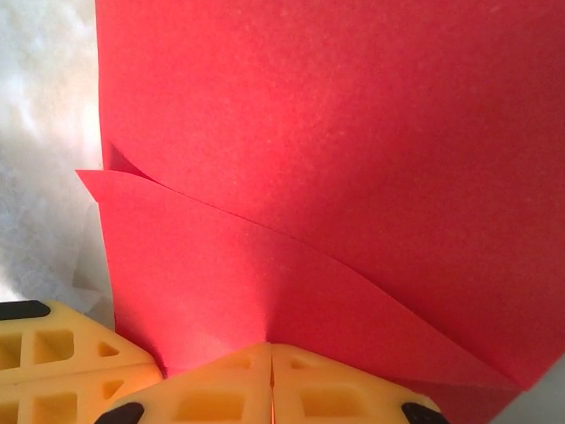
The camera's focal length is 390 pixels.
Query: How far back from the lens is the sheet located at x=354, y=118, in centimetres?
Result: 5.9 centimetres
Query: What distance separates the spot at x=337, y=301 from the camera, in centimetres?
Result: 7.5 centimetres
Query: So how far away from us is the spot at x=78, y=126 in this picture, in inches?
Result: 3.7 inches
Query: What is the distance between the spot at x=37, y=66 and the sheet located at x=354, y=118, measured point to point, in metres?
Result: 0.082 metres
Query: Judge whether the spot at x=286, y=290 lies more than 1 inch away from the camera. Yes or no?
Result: Yes
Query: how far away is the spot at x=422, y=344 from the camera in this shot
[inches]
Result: 2.7 inches
